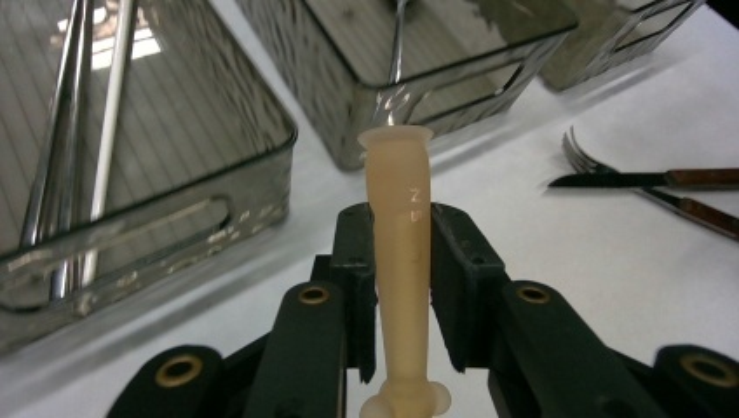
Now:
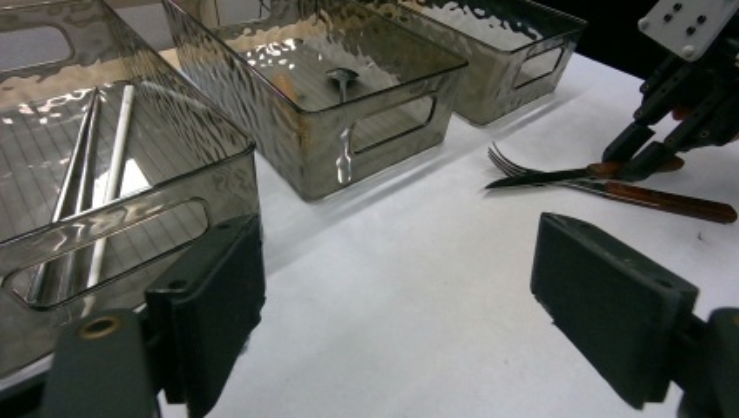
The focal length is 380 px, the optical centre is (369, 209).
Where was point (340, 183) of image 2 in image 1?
hidden
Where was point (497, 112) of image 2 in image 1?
[582, 76]
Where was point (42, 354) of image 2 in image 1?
[38, 337]
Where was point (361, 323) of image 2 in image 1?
hidden
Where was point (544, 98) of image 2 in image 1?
[639, 60]
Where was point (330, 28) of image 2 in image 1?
out of view
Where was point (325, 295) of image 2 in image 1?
hidden
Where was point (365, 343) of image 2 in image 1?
hidden
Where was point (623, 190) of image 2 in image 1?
[700, 211]
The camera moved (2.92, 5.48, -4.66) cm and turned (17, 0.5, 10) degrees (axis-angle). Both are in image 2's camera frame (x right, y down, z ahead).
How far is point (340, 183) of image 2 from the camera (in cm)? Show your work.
In image 1: hidden, so can't triangulate
Depth by eye ≈ 28.3 cm
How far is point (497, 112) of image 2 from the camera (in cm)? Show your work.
In image 1: (582, 76)
Lens distortion: small
Without the rotation = (582, 76) rotated by (-17, -0.5, -10) degrees = (549, 162)
Disparity in x = 549 - 497 = 52 px
Pixels from centre = 549 - 369 = 180 px
Depth = (focal length · move right - pixels from centre · move ahead) / disparity = (380 · 2.92 - 180 · (-4.66)) / 52 = (1109.6 - (-838.8)) / 52 = 1948.4 / 52 = 37.5 cm
